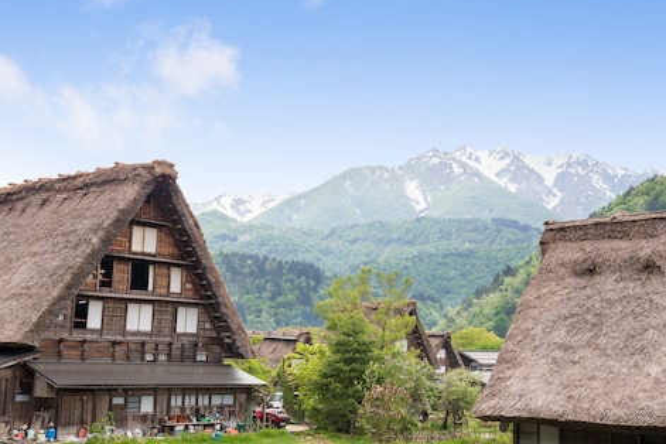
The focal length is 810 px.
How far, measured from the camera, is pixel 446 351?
6525cm

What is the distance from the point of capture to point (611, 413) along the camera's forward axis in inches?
791

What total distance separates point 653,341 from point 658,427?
2954 mm

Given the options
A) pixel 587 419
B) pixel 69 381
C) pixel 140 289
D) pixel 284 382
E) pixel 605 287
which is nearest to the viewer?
pixel 587 419

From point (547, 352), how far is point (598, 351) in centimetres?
147

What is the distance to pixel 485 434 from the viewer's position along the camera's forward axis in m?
36.0

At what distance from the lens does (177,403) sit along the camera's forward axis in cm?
3318

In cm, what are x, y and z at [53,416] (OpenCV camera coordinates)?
(-1012, 702, 2897)

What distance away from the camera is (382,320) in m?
44.3

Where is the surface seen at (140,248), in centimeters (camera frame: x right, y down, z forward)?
(-821, 112, 3442)

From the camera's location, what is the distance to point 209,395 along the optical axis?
114 ft

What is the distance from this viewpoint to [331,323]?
40.1 m

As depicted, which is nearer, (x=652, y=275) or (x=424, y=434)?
(x=652, y=275)

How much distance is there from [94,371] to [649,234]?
66.7 feet

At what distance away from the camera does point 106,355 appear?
32403mm

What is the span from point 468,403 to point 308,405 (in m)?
7.25

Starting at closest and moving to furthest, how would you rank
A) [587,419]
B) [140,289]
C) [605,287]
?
[587,419] → [605,287] → [140,289]

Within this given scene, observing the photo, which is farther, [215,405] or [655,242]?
[215,405]

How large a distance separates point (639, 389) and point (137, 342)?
20815mm

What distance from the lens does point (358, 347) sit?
3532 cm

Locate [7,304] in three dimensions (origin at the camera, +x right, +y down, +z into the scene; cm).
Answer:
(-1221, 311, 3019)

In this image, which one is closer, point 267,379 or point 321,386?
point 321,386

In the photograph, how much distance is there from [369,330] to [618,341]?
1860 cm
